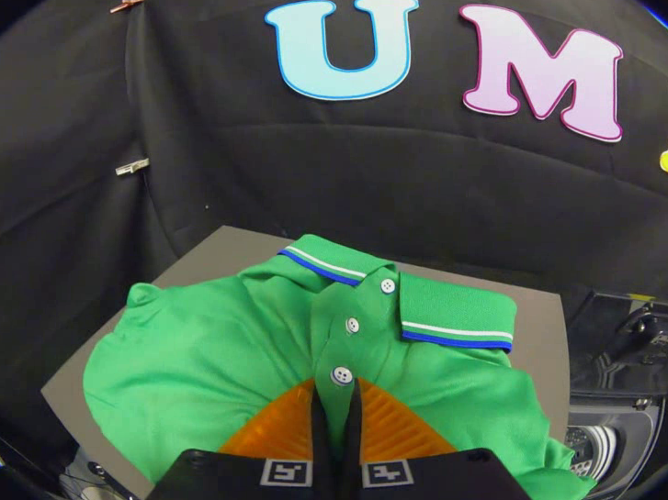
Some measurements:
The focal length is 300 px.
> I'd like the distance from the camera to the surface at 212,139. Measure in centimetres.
Around 84.7 centimetres
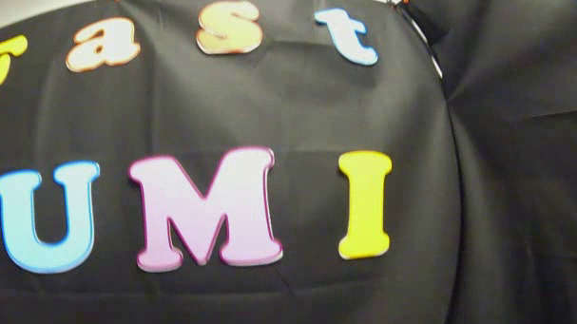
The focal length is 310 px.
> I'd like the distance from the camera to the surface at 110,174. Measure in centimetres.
Around 62.9 centimetres
